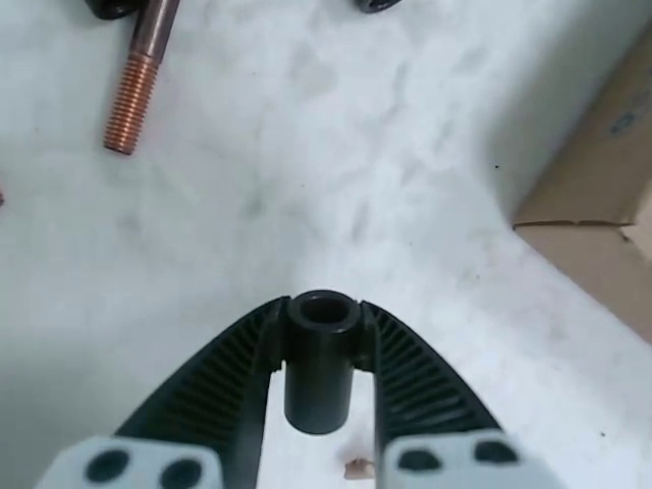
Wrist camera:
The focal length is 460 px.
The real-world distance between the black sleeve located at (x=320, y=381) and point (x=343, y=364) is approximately 8 millimeters.
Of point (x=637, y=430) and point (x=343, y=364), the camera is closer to point (x=343, y=364).
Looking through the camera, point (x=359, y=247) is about 158 millimeters away.
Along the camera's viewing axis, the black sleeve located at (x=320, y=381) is 121 millimeters out.
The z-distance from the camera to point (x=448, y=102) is 162 millimeters.
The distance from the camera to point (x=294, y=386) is 125 millimeters.
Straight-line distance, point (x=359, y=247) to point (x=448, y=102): 60 millimeters.
